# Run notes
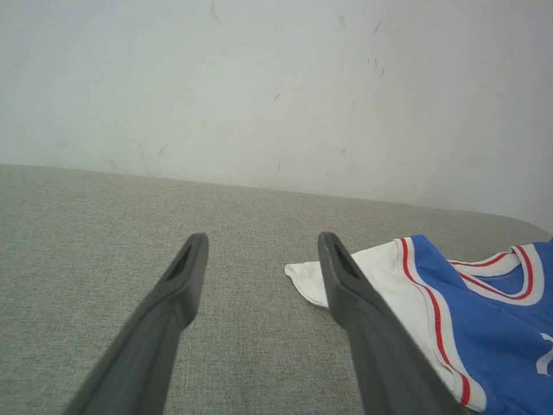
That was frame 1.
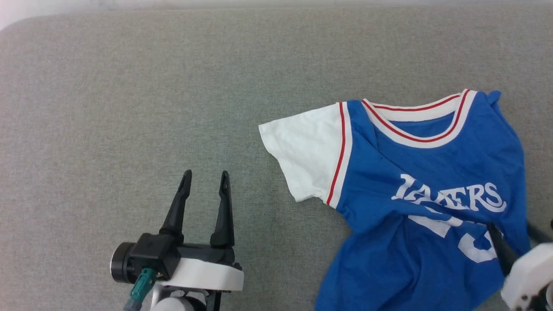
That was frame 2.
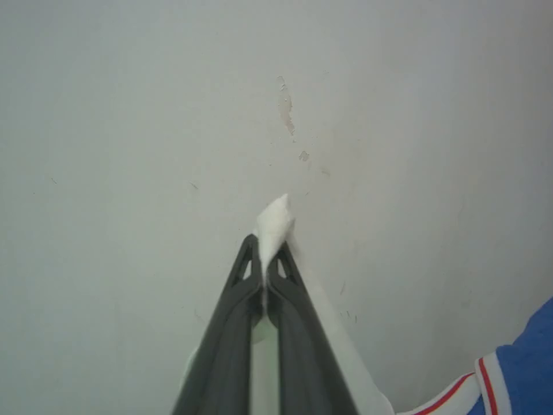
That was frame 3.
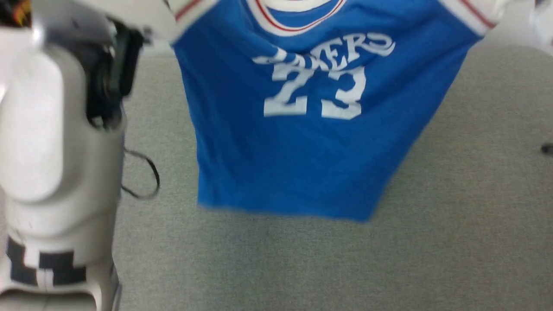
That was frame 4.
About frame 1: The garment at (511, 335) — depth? 0.228 meters
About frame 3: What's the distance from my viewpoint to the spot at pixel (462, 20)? 0.475 meters
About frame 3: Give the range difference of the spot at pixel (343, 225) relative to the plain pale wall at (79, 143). 0.097 meters
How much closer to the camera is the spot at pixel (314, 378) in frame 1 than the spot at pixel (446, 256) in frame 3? 0.348 meters
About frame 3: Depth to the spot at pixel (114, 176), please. 0.411 meters
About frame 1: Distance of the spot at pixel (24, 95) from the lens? 0.452 meters
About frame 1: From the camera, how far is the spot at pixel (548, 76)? 0.543 meters
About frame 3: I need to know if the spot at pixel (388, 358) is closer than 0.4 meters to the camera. No
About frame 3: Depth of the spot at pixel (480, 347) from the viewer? 0.594 meters
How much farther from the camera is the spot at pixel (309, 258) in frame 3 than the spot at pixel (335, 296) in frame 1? 0.408 meters
